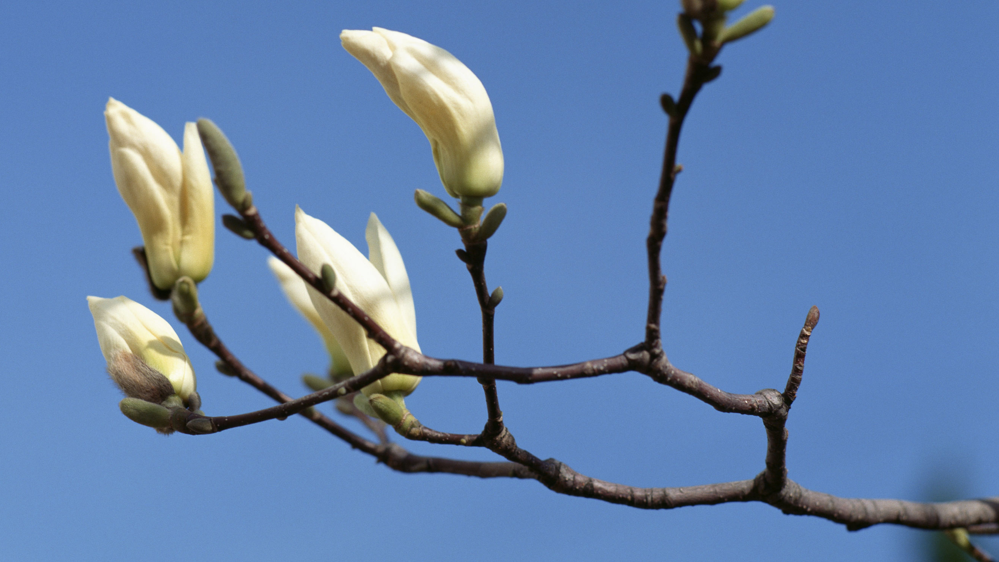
Estimate the actual length of the small green bud at (224, 165). Tell me briefly. Somewhere around 3.1 cm.
Does the small green bud at (224, 165) measure less than 2 cm from side to side? Reply YES or NO. YES.
The thin twig at (666, 188): how wide? Tell me briefly. Just about 0.4 cm.
Compute the real length of the white petal at (196, 209). Tell me briefly. 5.3 cm, roughly.
